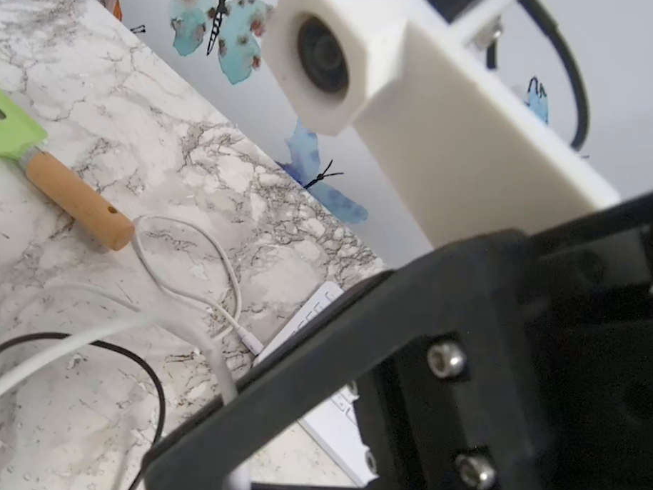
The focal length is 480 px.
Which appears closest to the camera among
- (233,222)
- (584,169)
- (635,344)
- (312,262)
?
(635,344)

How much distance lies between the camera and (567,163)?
0.108 metres

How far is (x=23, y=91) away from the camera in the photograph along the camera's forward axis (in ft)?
1.208

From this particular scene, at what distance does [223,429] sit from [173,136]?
1.389ft

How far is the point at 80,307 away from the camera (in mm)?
274

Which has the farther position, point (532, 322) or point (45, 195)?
point (45, 195)

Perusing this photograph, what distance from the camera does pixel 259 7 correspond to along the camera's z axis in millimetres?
573

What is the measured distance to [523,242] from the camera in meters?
0.093

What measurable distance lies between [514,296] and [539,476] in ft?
0.092

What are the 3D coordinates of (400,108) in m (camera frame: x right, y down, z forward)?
(0.015, -0.028, 0.118)

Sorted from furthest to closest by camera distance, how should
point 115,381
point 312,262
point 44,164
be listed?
point 312,262, point 44,164, point 115,381

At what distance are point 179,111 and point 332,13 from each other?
42.9 centimetres

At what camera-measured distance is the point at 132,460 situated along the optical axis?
0.769ft

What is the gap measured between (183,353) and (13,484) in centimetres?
13.0

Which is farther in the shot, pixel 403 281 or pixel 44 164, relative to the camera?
pixel 44 164

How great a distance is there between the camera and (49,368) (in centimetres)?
23.7

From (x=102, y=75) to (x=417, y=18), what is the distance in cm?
43.0

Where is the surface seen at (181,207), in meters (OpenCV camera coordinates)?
(-0.124, -0.029, 0.401)

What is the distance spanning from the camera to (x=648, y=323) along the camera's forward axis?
8.1cm

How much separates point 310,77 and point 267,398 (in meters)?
0.073

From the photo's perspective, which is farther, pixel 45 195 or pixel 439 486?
pixel 45 195

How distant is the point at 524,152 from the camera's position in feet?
0.359

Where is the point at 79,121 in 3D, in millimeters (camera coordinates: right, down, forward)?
(-208, -97, 387)
